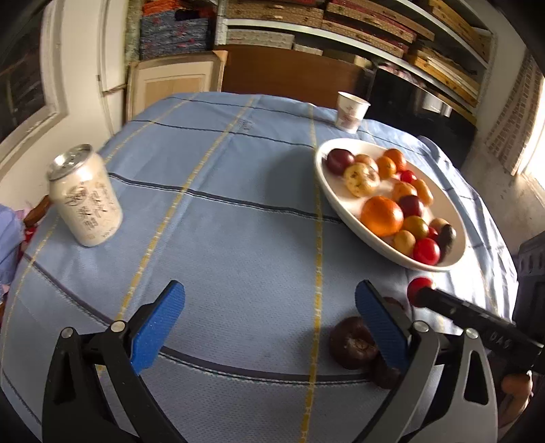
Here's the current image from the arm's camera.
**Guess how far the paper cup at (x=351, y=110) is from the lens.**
0.387 m

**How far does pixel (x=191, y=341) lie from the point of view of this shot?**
0.130 m

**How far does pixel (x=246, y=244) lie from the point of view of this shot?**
0.195 m

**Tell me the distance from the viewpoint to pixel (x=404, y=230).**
0.184 m

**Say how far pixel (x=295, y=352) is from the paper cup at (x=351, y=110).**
0.457 m

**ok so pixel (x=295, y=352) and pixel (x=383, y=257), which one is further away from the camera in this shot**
Pixel (x=383, y=257)

